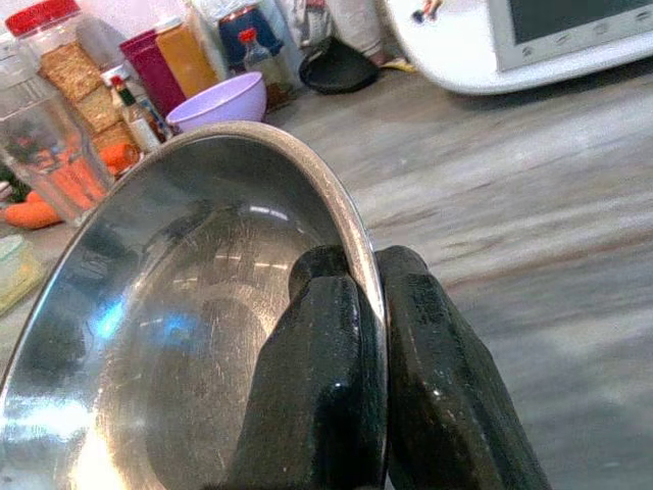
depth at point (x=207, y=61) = 0.587 m
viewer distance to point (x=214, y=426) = 0.138 m
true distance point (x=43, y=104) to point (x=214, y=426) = 0.352 m
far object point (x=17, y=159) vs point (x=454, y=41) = point (x=17, y=159)
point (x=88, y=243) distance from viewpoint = 0.164 m
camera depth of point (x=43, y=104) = 0.358 m
